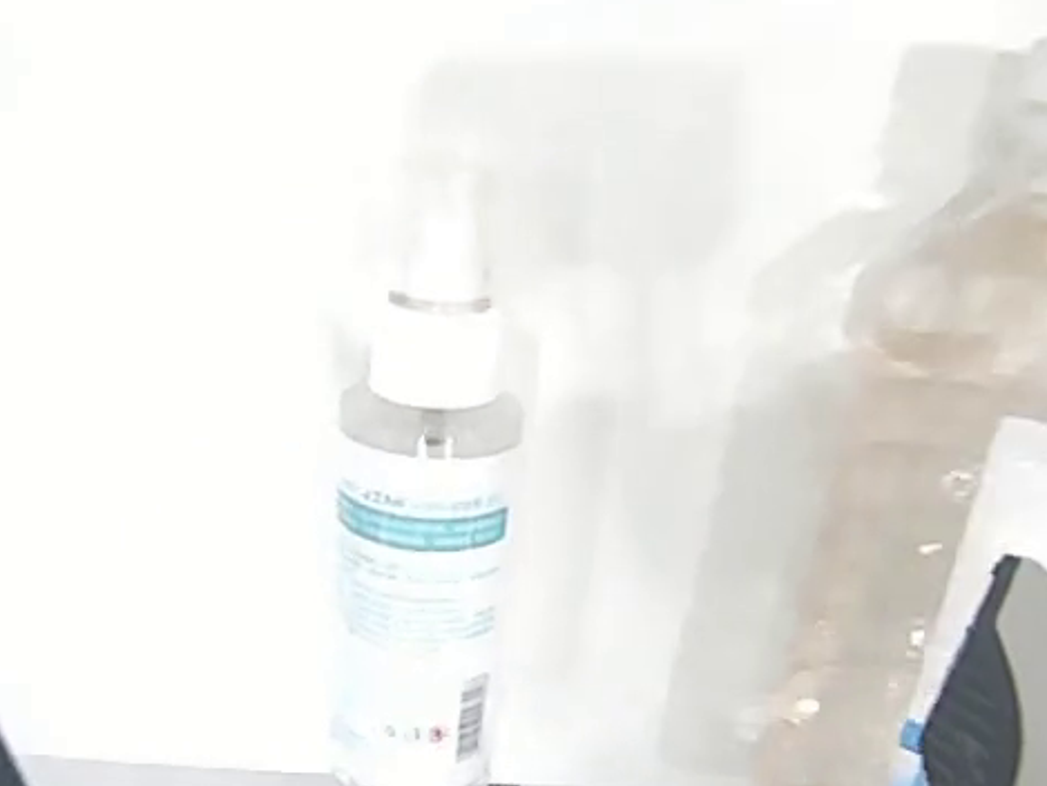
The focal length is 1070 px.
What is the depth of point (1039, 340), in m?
0.19
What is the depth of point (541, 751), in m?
0.28
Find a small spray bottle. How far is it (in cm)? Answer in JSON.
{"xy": [431, 434], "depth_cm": 21.3}
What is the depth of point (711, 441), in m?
0.25
